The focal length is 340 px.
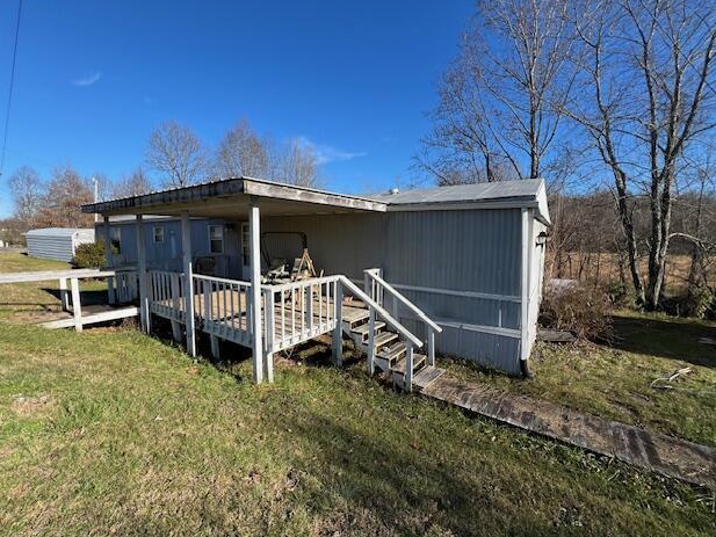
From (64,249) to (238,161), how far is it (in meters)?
11.4

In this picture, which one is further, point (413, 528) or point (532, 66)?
point (532, 66)

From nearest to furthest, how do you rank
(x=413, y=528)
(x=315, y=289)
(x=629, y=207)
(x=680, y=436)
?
(x=413, y=528) < (x=680, y=436) < (x=315, y=289) < (x=629, y=207)

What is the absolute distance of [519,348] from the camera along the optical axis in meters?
5.19

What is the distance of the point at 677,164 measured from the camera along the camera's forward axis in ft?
33.0

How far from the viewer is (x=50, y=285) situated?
10.7 meters

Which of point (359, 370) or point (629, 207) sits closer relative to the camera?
point (359, 370)

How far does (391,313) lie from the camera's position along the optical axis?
644cm

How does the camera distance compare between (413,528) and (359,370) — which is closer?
(413,528)

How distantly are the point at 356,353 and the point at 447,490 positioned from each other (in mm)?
3237

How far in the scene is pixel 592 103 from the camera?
11.5 metres

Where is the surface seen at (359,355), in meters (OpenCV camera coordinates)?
(0.02, 1.52, 5.88)

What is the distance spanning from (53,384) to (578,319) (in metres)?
9.07

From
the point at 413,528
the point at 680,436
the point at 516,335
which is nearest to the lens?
the point at 413,528

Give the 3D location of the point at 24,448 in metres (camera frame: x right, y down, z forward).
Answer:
(-2.72, 1.47, 2.73)

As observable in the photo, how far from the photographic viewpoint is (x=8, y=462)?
8.37ft

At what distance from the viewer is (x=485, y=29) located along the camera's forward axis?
13437 mm

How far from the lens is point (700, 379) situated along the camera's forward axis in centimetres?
526

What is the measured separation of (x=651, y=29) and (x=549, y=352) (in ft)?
35.1

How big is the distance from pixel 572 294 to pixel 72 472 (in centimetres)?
885

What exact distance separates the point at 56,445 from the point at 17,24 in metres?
11.3

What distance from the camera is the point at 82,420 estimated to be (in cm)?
323

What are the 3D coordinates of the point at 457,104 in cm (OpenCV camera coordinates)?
(460, -755, 1560)
